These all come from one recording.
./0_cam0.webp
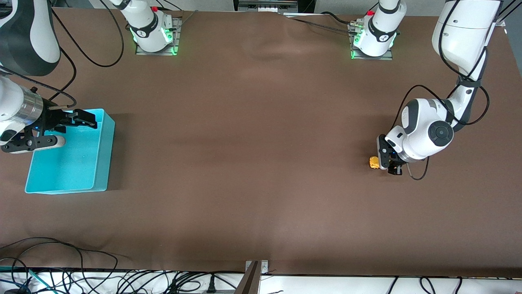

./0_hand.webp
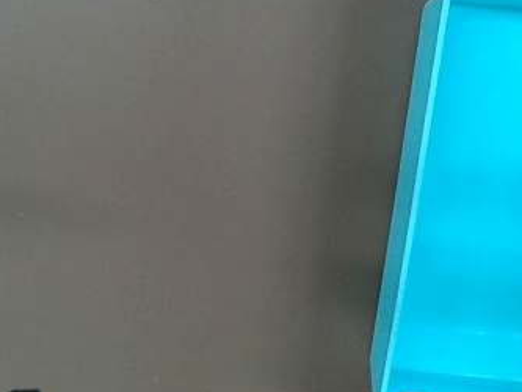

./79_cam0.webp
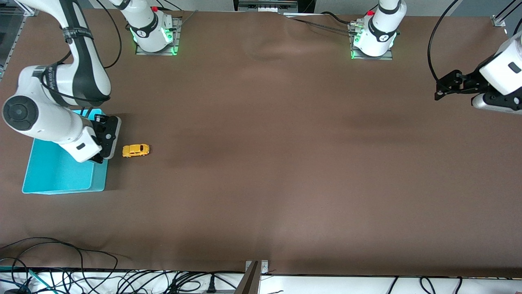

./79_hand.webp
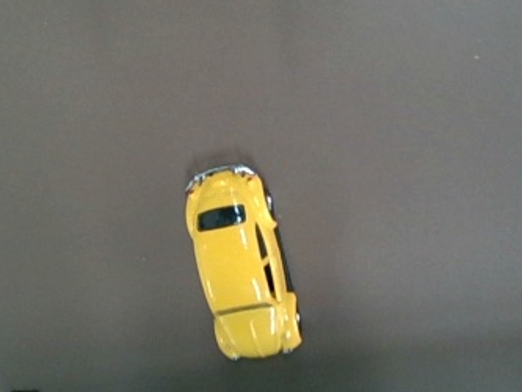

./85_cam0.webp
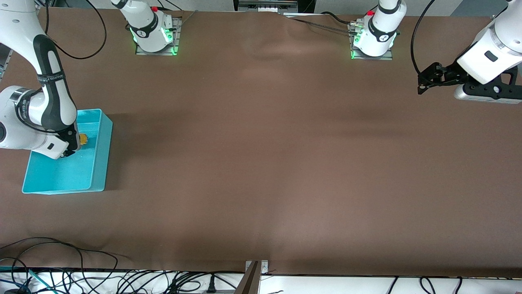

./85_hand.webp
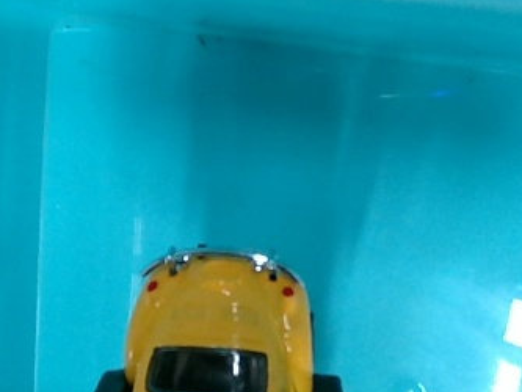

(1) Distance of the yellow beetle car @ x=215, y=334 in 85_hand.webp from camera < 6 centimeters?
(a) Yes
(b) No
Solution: (b)
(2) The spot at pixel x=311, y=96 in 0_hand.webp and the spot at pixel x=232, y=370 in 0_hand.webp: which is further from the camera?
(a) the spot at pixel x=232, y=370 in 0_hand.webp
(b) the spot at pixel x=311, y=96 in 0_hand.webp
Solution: (a)
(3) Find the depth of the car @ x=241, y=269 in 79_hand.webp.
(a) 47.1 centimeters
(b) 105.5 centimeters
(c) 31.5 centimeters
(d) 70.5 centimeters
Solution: (c)
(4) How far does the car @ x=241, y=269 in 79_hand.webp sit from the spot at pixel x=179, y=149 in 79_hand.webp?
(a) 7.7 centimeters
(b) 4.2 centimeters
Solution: (a)
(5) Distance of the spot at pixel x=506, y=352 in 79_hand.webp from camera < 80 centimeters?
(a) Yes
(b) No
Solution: (a)
